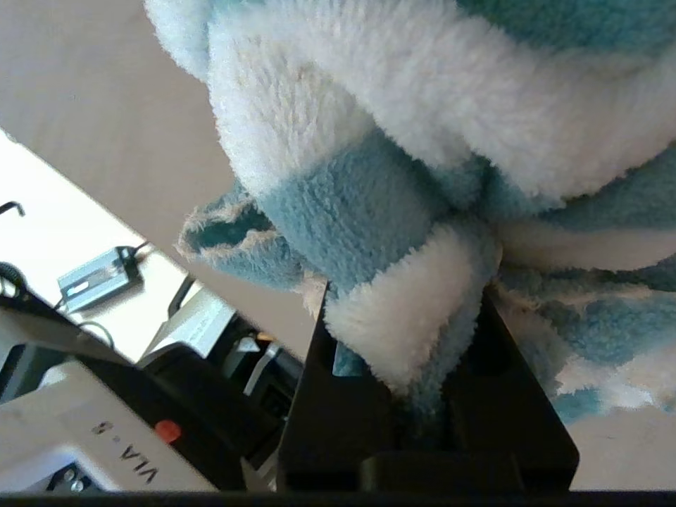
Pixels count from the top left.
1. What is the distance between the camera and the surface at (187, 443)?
Roughly 15.0 in
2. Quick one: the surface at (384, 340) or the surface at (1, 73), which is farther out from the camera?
The surface at (1, 73)
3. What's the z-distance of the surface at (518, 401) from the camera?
Roughly 3.0 in
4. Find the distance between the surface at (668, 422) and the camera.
Roughly 7.3 in
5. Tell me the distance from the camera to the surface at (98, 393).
Roughly 14.7 in
